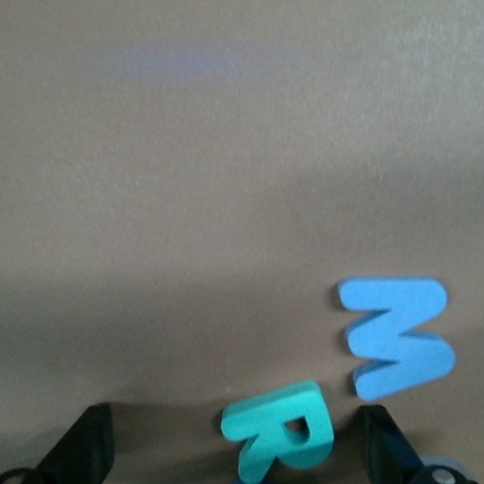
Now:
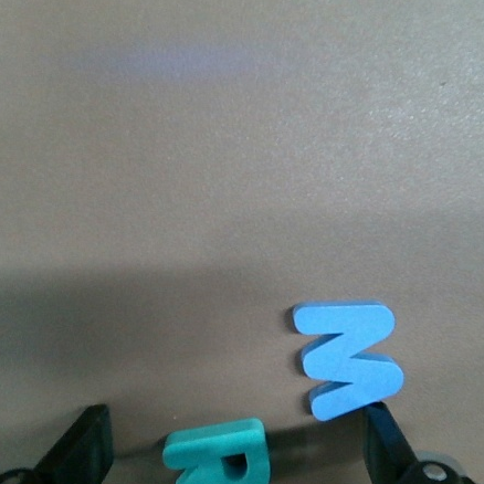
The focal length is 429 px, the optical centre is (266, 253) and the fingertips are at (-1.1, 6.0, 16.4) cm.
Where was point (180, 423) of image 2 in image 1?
[234, 394]
